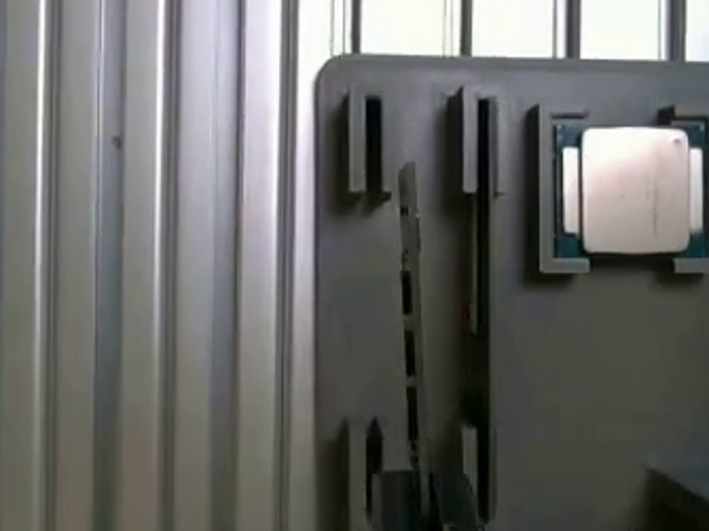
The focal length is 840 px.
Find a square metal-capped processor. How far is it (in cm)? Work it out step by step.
Pixel: (638, 166)
Edges: (635, 127), (635, 252)
Apparent size = 252 - 127 = 125 px
Physical size: about 4.2 cm
Distance from the camera = focal length * physical size / apparent size = 840 * 4.2 / 125 = 28.2 cm
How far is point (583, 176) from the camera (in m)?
0.276
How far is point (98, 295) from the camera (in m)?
0.287
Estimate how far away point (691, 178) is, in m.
0.281
